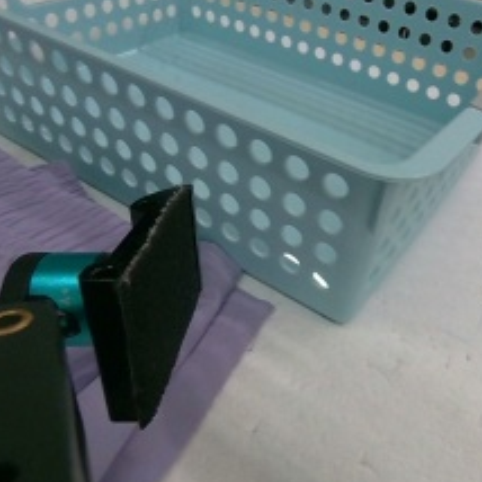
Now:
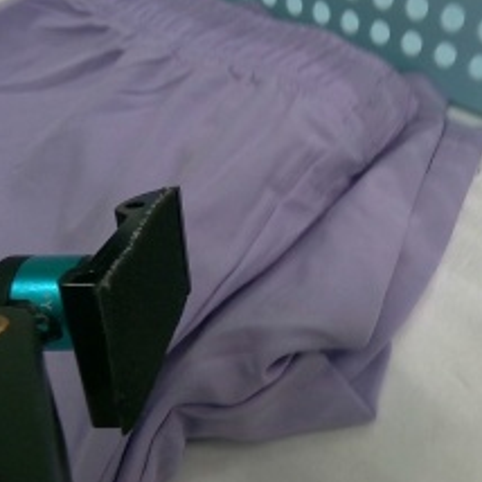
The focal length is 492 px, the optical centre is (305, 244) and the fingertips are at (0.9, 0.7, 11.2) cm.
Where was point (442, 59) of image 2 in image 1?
[229, 235]
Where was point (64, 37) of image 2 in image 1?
out of view
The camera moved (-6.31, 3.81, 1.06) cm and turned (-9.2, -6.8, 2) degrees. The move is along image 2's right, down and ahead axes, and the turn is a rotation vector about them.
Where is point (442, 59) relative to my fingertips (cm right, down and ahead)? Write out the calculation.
Match in image 1: (229, 235)
Lens distortion: small
Corrected for the turn = (229, 235) rotated by (9.2, 6.8, -2) degrees = (286, 157)
Shift in x = 286 − 442 = -156 px
Pixels from centre = 286 − 305 = -19 px
Depth = (focal length × move right − pixels from centre × move ahead) ÷ shift = (492 × (-6.31) − (-19) × 1.06) ÷ (-156) = (-3104.52 − (-20.14)) ÷ (-156) = -3084.38 ÷ (-156) = 19.8 cm
Right of the camera = (x − centre x) × depth ÷ focal length = (442 − 305) × 19.8 ÷ 492 = 5.5 cm
Down from the camera = (y − centre y) × depth ÷ focal length = (59 − 244) × 19.8 ÷ 492 = -7.4 cm
From the fingertips = (right, down, depth) − fingertips = (5.5, -7.4, 19.8) − (0.9, 0.7, 11.2) = (4.6, -8.1, 8.6) cm
Between the fingers? no
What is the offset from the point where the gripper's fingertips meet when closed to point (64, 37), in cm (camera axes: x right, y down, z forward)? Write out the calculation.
Match in image 1: out of view, so can't triangulate
Depth by eye ≈ 19.8 cm
Right of the camera ≈ -9.8 cm
Down from the camera ≈ -8.5 cm
From the fingertips = (right, down, depth) − fingertips = (-9.8, -8.5, 19.8) − (0.9, 0.7, 11.2) = (-10.7, -9.2, 8.6) cm
Between the fingers? no
